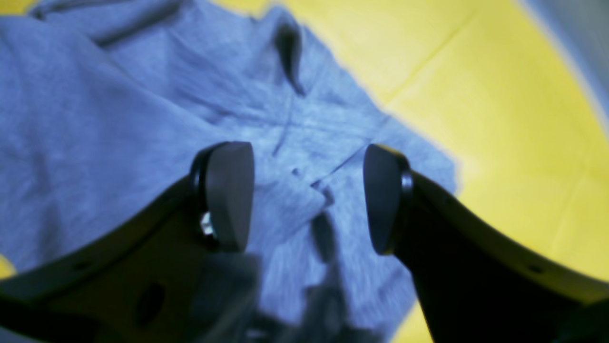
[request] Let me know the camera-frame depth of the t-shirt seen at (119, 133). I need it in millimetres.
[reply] Roughly 195mm
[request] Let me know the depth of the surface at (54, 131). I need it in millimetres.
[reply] Roughly 183mm
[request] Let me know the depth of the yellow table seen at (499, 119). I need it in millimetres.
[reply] Roughly 310mm
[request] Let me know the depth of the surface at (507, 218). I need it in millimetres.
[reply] Roughly 275mm
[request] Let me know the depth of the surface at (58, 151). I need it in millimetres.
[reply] Roughly 182mm
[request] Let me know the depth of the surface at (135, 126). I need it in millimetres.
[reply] Roughly 198mm
